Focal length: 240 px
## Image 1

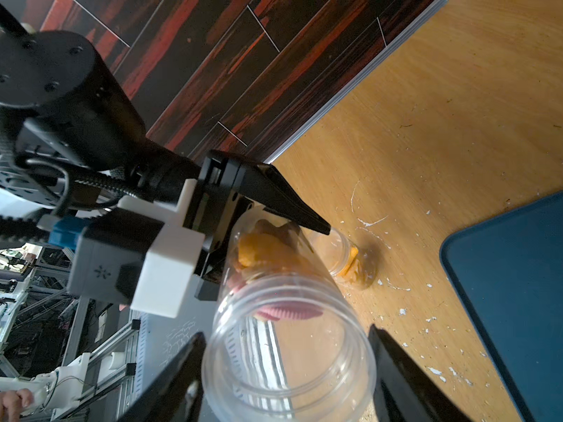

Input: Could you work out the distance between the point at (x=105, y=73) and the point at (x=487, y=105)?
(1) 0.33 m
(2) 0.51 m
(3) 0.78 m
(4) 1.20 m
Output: (2) 0.51 m
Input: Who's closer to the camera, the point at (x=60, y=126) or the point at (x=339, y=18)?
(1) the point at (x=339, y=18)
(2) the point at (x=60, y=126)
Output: (2) the point at (x=60, y=126)
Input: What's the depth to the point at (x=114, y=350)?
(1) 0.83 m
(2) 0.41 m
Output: (1) 0.83 m
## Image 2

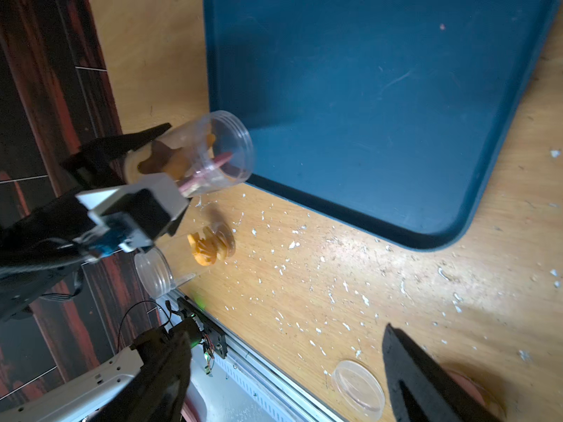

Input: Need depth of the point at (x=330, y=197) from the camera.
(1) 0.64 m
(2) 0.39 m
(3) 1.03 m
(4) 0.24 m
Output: (4) 0.24 m
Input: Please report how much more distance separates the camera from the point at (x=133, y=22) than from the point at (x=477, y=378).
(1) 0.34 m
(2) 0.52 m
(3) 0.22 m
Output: (3) 0.22 m
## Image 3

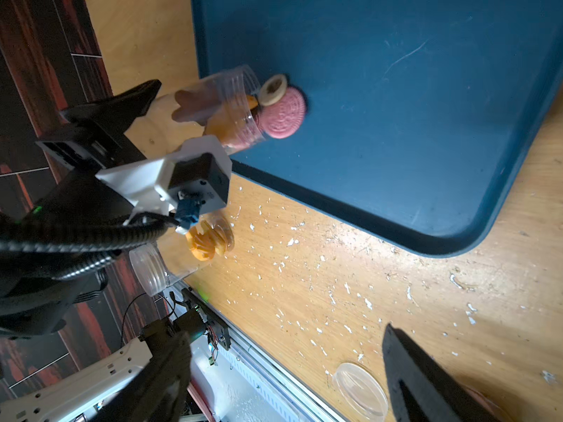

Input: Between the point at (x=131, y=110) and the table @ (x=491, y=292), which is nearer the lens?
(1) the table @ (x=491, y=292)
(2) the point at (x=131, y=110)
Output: (1) the table @ (x=491, y=292)
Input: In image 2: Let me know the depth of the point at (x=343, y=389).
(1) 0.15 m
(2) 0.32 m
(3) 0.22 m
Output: (2) 0.32 m
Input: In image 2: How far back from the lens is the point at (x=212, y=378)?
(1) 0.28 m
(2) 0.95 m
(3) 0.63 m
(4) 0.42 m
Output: (3) 0.63 m
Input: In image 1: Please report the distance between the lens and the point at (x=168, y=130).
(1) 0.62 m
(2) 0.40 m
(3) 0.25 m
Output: (1) 0.62 m
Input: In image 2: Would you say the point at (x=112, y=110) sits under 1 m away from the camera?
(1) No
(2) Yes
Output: (2) Yes
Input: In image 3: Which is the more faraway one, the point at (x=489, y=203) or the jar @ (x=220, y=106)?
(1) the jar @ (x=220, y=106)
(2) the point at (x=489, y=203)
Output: (1) the jar @ (x=220, y=106)
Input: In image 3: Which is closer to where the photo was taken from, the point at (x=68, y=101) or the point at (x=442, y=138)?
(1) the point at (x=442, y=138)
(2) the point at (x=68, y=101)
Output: (1) the point at (x=442, y=138)
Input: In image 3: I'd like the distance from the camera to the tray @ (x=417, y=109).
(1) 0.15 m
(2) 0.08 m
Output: (1) 0.15 m
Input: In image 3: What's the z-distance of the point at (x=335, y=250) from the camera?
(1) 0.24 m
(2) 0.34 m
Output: (1) 0.24 m
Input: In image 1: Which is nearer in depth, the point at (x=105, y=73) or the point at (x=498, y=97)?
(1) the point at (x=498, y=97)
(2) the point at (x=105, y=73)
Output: (2) the point at (x=105, y=73)
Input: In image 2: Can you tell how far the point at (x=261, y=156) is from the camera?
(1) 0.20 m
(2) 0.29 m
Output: (2) 0.29 m
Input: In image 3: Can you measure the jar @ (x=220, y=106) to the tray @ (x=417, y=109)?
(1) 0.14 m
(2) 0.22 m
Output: (1) 0.14 m
